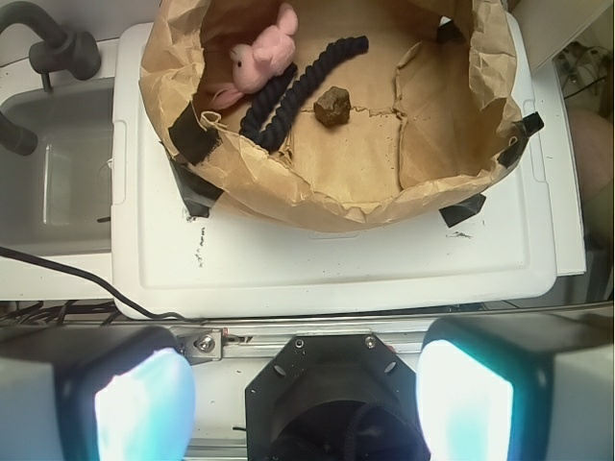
**Question:** What is the depth value of the metal rail at (x=298, y=326)?
A. 28cm B. 56cm
**Answer:** A

**Question:** Which one is deeper in the image, the spot at (x=545, y=14) or the spot at (x=88, y=58)?
A. the spot at (x=88, y=58) B. the spot at (x=545, y=14)
**Answer:** A

**Question:** Any idea how far the dark faucet at (x=48, y=42) is from the white plastic lid at (x=336, y=268)?
A. 19cm B. 35cm
**Answer:** B

